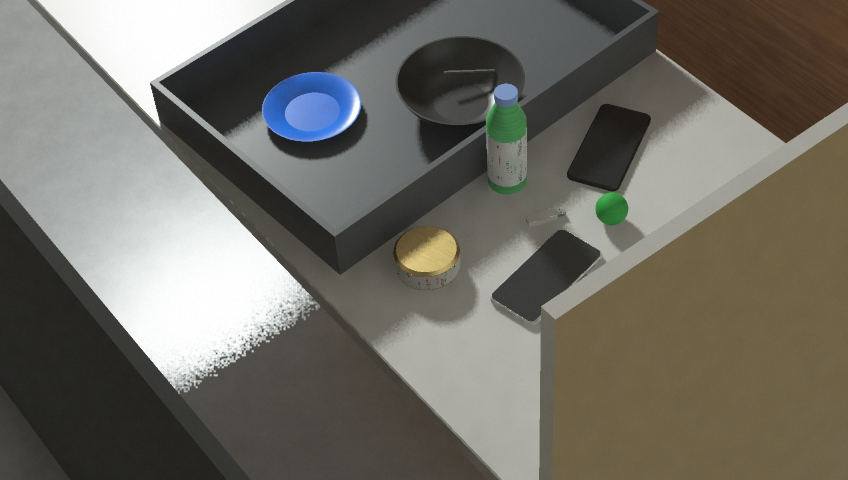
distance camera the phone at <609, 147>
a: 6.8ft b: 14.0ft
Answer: a
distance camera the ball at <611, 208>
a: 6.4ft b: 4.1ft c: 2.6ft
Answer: a
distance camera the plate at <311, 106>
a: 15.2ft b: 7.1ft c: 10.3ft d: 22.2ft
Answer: b
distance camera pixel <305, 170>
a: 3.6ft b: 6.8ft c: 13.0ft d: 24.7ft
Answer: b
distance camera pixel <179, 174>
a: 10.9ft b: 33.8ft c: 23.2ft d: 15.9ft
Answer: a
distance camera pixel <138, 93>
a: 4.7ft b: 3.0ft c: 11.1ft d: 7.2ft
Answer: d
